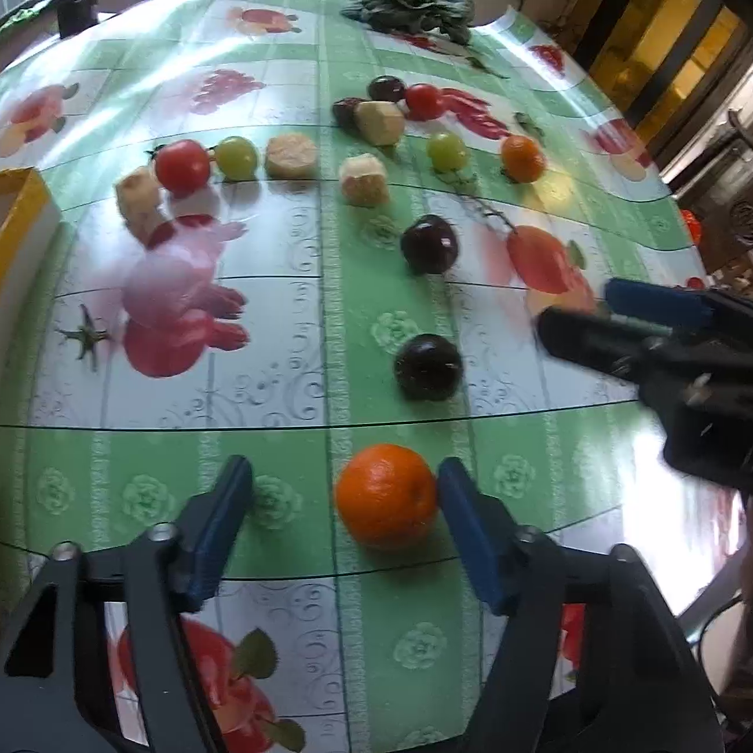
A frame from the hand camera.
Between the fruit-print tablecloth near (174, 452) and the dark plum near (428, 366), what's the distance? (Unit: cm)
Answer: Best guess: 10.3 cm.
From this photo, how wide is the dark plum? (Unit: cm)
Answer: The dark plum: about 2.8 cm.
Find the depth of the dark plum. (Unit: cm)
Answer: Estimated at 13.1 cm.
